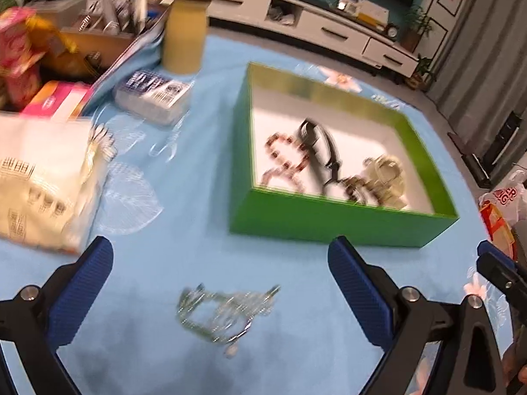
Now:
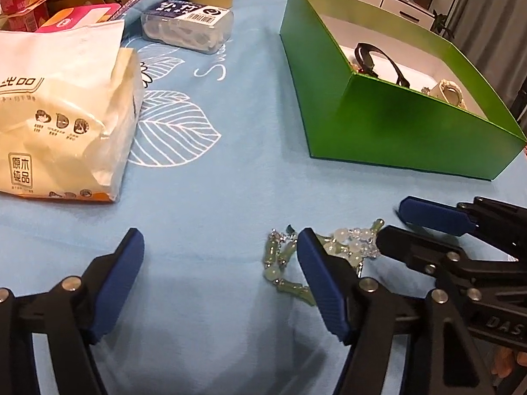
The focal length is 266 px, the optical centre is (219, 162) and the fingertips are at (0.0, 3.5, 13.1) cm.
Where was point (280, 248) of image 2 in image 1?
[190, 299]
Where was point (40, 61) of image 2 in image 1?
[30, 144]
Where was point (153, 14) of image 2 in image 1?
[124, 87]
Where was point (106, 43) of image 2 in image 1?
[79, 138]
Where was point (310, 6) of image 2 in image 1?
[249, 103]
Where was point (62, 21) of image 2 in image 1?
[47, 100]
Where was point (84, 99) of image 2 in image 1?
[62, 186]
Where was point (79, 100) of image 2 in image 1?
[59, 186]
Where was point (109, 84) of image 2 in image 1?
[79, 177]
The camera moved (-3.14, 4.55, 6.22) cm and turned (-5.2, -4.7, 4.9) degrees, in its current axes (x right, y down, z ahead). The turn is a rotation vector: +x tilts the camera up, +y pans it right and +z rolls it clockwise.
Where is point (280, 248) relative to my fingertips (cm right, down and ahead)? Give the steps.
Match in image 1: (190, 299)
Lens distortion: too large to triangulate
Depth by eye ≈ 13.9 cm
Right of the camera ≈ 3.4 cm
Down from the camera ≈ 4.8 cm
Offset = (right, down, depth) − fingertips = (3.4, 4.8, 13.9) − (0.0, 3.5, 13.1) = (3.4, 1.3, 0.8) cm
Between the fingers? maybe
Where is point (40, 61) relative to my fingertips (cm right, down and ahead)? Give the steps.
Match in image 1: (30, 144)
Lens distortion: too large to triangulate
Depth by eye ≈ 12.5 cm
Right of the camera ≈ -10.8 cm
Down from the camera ≈ -6.1 cm
Offset = (right, down, depth) − fingertips = (-10.8, -6.1, 12.5) − (0.0, 3.5, 13.1) = (-10.8, -9.6, -0.6) cm
Between the fingers? no
